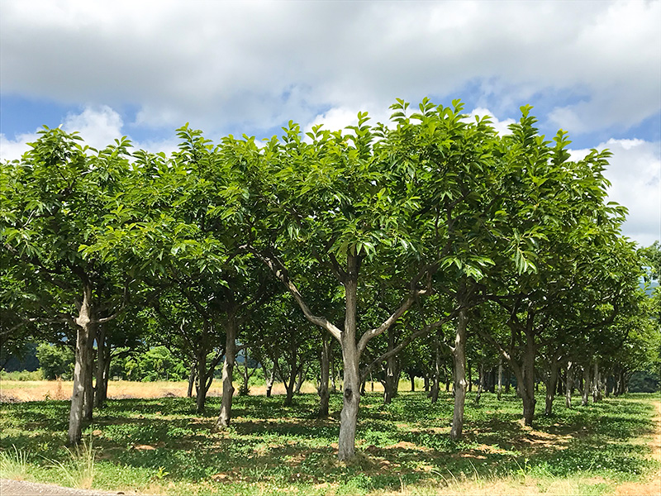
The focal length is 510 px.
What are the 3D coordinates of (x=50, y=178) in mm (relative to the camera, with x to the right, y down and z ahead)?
(-6937, -1732, 12562)

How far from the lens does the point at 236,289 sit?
19.9 m

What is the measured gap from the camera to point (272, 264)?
14781mm

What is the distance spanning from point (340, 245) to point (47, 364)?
77295mm

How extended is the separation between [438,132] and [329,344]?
16459 millimetres

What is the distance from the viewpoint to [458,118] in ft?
34.7

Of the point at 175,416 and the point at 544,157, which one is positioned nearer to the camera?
the point at 544,157

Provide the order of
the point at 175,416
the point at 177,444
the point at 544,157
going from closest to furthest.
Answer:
the point at 544,157 < the point at 177,444 < the point at 175,416

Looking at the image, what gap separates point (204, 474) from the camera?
445 inches

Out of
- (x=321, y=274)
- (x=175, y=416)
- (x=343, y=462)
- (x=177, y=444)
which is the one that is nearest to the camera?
(x=343, y=462)

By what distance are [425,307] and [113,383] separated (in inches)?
2048

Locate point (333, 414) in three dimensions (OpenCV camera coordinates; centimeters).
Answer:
(15, 886, 2695)

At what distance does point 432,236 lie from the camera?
1314cm

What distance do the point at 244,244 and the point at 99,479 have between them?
22.4ft

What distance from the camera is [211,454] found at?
14094mm

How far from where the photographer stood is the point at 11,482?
894cm

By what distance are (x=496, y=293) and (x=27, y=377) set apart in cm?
8042

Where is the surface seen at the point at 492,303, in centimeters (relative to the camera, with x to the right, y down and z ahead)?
(675, 232, 2105)

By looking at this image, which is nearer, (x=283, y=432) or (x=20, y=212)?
(x=20, y=212)

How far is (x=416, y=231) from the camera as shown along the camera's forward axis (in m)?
11.9

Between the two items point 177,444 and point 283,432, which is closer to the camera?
point 177,444

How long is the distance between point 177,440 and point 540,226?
13.1 m

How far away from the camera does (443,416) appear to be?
89.5ft
